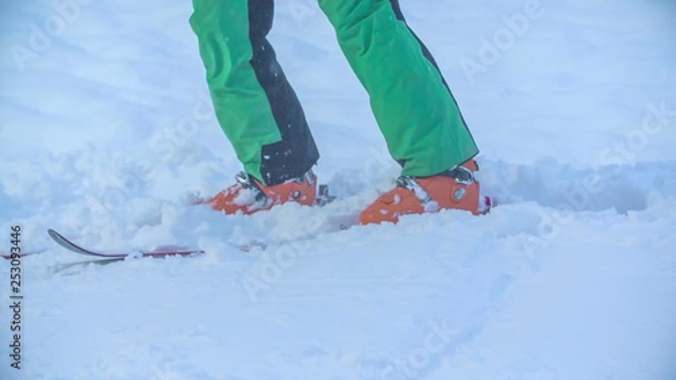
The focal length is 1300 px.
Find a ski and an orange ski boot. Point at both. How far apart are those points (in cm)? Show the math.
Ski: pixel (119, 253), depth ≈ 324.8 cm
Orange ski boot: pixel (429, 195), depth ≈ 339.0 cm
Gap in the image plane ≈ 79.7 cm
Depth gap = 339.0 - 324.8 = 14.2 cm
Distance = √(gap in the image plane² + depth gap²) = √(79.7² + 14.2²) = 81.0 cm
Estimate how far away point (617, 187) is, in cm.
362.1
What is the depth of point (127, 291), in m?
2.95
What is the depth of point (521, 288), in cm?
284.2
